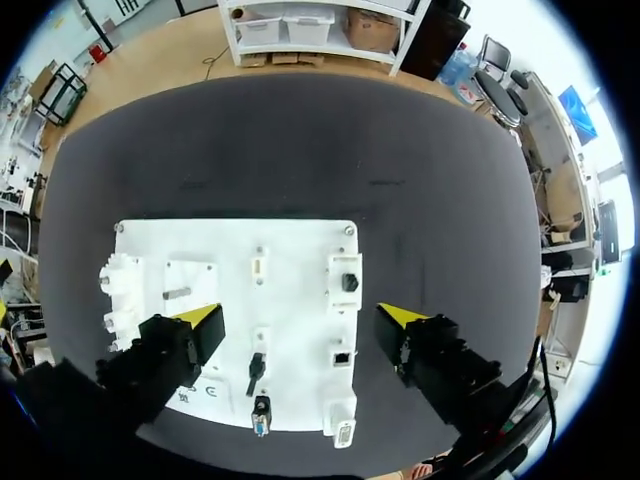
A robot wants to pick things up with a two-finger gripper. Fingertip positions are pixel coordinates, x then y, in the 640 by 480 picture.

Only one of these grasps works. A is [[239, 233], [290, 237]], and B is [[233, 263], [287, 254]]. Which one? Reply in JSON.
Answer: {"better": "B", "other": "misses"}

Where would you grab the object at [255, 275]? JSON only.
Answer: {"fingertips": [[243, 266], [278, 266]]}

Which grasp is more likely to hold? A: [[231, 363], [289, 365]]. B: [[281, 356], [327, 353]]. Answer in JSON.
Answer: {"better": "A", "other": "misses"}

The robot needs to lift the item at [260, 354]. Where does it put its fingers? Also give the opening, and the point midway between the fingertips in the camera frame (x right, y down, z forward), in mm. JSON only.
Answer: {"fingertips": [[241, 364], [278, 370]], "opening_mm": 35, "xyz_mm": [-46, 126, 167]}

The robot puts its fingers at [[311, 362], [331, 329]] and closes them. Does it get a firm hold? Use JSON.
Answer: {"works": false, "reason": "slips"}

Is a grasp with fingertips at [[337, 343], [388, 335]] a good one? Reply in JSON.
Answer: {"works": false, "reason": "finger_hits_object"}

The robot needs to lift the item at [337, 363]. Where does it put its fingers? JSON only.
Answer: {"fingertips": [[340, 369], [341, 334]]}

